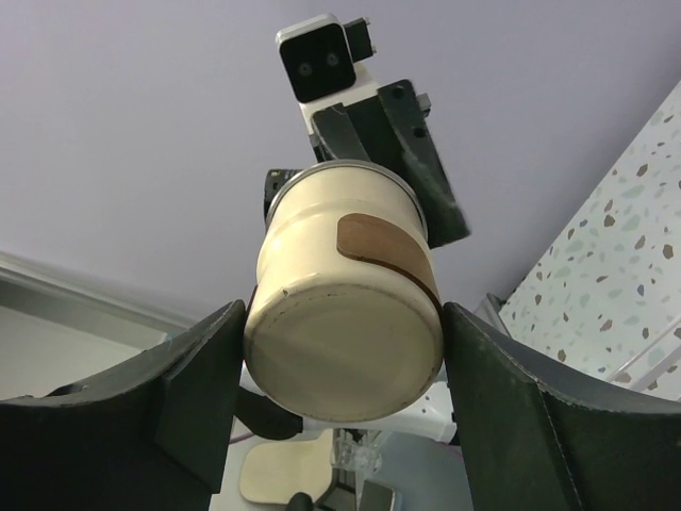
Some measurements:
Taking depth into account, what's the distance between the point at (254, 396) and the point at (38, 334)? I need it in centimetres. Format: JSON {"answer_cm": 289.9}
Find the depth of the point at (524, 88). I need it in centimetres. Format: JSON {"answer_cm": 62.3}
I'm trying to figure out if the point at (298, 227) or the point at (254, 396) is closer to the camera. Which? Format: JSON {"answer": "point at (298, 227)"}
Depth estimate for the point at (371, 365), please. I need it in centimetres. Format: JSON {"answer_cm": 13.3}
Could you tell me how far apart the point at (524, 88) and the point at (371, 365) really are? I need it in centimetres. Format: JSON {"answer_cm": 62.5}
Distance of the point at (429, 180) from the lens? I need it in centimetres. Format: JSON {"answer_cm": 19.6}
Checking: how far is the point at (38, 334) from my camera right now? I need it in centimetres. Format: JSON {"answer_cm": 265.7}
